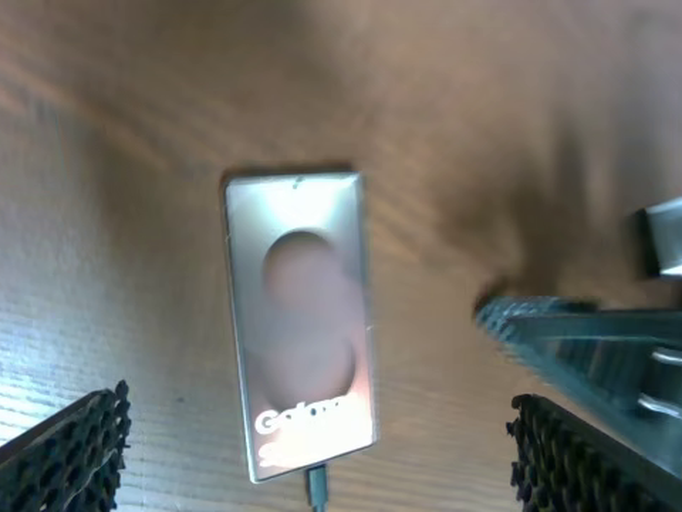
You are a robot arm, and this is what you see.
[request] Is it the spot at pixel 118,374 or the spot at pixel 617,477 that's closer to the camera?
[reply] spot at pixel 617,477
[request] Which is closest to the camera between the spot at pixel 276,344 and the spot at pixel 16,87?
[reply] spot at pixel 16,87
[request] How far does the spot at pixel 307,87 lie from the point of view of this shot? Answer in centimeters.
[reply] 25.1
